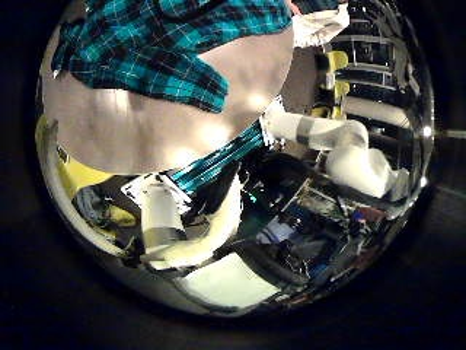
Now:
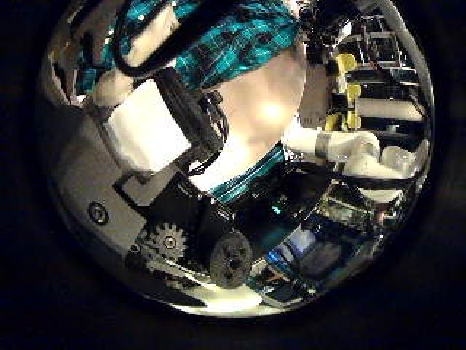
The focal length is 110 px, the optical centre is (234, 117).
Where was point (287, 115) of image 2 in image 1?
[268, 96]
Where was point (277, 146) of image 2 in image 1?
[256, 128]
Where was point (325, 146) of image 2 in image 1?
[308, 131]
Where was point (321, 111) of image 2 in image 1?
[306, 103]
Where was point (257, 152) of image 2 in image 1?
[231, 132]
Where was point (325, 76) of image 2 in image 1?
[314, 69]
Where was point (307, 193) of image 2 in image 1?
[286, 181]
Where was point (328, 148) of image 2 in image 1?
[311, 133]
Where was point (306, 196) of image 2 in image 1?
[284, 184]
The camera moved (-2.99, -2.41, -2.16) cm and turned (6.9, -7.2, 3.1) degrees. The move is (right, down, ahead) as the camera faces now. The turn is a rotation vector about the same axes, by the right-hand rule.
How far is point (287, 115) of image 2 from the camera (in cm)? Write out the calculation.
Match in image 1: (268, 96)
Lens distortion: small
Corrected for the turn = (268, 96) rotated by (-6.9, 7.2, -3.1) degrees = (282, 107)
Parallax in y = 107 - 115 = -8 px, too small to triangulate
Depth by eye ≈ 30.9 cm
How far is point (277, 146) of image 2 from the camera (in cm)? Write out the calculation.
Match in image 1: (256, 128)
Lens distortion: small
Corrected for the turn = (256, 128) rotated by (-6.9, 7.2, -3.1) degrees = (272, 141)
Parallax in x = 272 - 277 = -5 px, too small to triangulate
Depth by eye ≈ 38.1 cm
